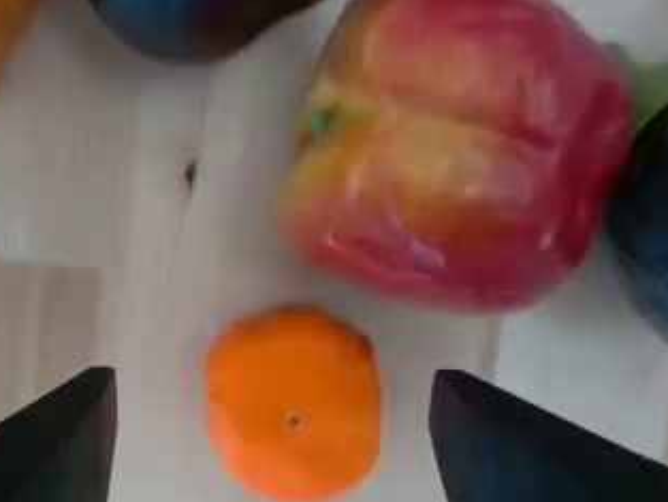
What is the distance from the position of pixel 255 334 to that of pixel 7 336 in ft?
0.210

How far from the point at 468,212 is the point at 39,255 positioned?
0.328 ft

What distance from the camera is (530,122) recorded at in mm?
118

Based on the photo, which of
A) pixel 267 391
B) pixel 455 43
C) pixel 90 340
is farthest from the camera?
pixel 90 340

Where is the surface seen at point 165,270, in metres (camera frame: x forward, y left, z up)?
(0.162, 0.041, -0.005)

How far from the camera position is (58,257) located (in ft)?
0.517

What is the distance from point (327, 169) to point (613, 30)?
0.090 m

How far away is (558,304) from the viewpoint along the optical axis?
176 millimetres

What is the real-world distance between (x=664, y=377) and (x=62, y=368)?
14.6cm

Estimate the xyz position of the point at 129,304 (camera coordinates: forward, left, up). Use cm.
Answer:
(16.1, 4.9, -1.3)

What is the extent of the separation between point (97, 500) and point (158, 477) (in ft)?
0.261

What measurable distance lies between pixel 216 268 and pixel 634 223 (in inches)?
3.44

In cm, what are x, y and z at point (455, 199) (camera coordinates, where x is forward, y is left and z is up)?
(11.8, -1.9, 0.8)

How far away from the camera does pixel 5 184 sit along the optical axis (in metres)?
0.155

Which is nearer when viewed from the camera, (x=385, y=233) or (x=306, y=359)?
(x=385, y=233)

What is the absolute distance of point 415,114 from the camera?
0.117 metres

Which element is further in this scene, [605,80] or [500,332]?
[500,332]

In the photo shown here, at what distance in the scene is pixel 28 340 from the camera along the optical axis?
0.517 feet

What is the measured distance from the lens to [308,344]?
14.2 cm

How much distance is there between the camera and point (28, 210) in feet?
0.511

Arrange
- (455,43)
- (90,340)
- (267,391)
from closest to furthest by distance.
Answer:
(455,43) → (267,391) → (90,340)

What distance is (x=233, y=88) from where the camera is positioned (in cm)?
16.1
